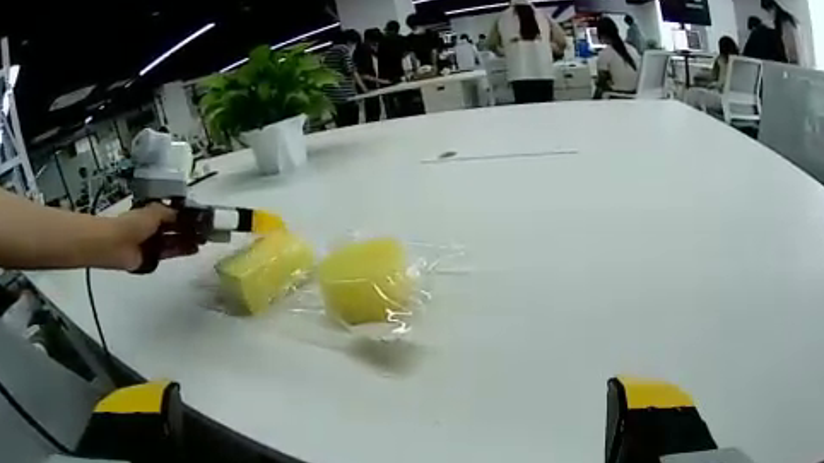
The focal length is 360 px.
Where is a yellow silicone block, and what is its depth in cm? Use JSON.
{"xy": [366, 286], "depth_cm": 27.6}
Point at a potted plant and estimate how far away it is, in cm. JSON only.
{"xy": [257, 105], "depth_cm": 79.2}
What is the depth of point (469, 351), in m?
0.237
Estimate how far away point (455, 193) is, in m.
0.501
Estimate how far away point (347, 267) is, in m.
0.300
